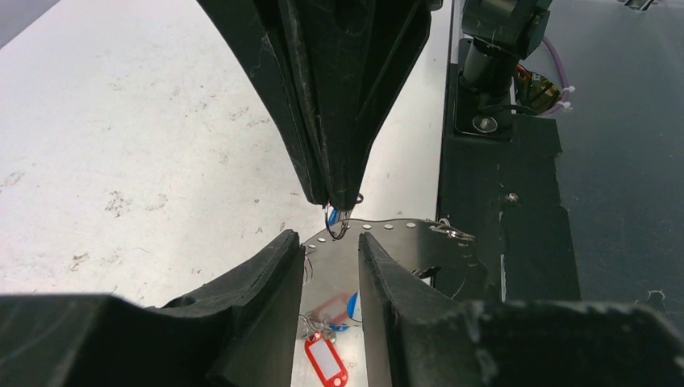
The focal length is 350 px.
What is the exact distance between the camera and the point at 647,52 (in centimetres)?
51.3

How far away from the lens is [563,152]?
1.357 ft

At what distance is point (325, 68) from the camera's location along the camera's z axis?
0.092m

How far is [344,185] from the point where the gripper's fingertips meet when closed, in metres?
0.033

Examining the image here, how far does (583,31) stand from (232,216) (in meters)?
0.602

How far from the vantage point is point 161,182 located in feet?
1.322

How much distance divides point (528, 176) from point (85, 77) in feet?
2.041

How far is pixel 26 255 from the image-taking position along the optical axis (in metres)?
0.356

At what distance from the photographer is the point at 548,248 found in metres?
0.347

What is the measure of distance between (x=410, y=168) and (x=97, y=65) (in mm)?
497

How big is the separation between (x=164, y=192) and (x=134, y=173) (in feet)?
0.171

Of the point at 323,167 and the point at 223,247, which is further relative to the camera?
the point at 223,247

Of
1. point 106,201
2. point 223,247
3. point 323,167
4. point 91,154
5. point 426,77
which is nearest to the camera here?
point 323,167

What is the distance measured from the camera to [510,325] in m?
0.031

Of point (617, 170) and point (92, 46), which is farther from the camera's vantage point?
point (92, 46)

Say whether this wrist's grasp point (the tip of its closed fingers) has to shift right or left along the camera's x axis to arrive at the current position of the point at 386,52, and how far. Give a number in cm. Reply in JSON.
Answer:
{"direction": "right", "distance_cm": 2.0}

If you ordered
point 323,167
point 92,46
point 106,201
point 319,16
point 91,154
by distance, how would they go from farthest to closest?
point 92,46 → point 91,154 → point 106,201 → point 323,167 → point 319,16

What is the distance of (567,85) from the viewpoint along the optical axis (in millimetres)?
476

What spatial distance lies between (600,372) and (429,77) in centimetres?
51.1

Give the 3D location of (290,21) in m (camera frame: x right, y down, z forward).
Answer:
(-0.012, -0.043, 0.085)

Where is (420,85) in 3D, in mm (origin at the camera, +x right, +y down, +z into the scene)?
(112, -157, 485)

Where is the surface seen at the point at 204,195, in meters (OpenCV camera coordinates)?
(-0.152, -0.003, 0.391)

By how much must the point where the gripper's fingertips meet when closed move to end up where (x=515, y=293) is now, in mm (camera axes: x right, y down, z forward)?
(169, 73, 175)

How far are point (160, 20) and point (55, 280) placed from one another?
459mm

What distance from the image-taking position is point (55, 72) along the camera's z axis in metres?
0.518

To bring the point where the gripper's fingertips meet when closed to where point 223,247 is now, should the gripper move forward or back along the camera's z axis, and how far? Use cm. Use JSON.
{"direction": "forward", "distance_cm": 20.7}
